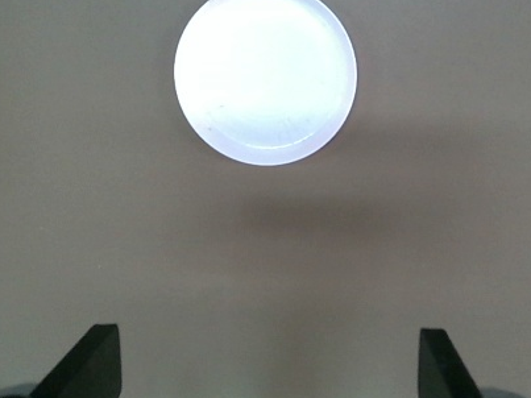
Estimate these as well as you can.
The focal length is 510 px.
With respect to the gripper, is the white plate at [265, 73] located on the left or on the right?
I'd say left.
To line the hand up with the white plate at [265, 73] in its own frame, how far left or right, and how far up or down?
Shift 29 millimetres to the left and 101 millimetres up.
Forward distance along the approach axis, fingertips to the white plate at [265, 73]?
About 378 millimetres along the axis.
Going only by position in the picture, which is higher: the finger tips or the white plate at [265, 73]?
In the picture, the white plate at [265, 73] appears higher than the finger tips.
